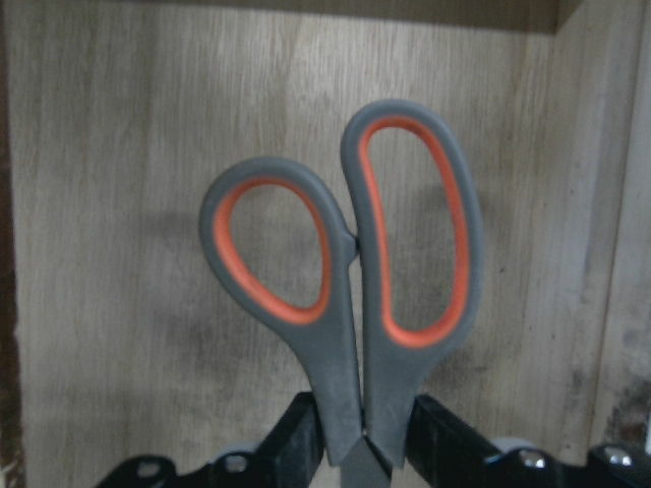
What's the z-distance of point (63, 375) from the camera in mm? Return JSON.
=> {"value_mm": 191}
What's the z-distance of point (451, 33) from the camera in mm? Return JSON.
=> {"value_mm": 181}
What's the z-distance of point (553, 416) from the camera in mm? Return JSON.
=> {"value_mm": 167}
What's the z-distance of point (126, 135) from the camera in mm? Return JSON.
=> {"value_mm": 181}
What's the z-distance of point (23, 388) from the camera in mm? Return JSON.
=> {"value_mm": 191}
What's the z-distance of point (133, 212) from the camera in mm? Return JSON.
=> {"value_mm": 184}
